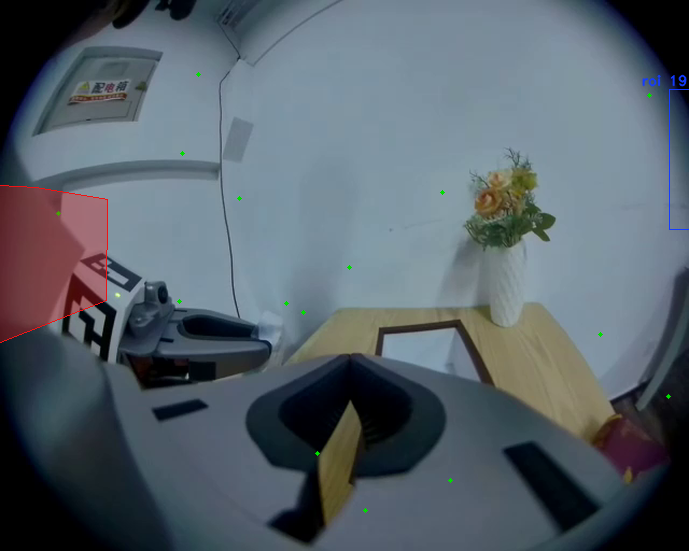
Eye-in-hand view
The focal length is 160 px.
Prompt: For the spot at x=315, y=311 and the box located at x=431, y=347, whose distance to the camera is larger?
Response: The spot at x=315, y=311 is the more distant one.

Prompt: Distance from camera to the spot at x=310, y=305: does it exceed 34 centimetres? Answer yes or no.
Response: yes

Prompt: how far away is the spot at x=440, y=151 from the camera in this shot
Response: I'd estimate 29.2 centimetres.

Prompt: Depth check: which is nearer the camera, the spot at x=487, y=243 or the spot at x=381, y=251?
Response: The spot at x=487, y=243 is in front.

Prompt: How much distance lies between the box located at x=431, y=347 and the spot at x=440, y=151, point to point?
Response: That's roughly 41.3 centimetres.

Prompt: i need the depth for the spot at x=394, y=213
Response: It's 39.0 centimetres away.

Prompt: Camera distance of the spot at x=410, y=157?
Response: I'd estimate 32.9 centimetres.

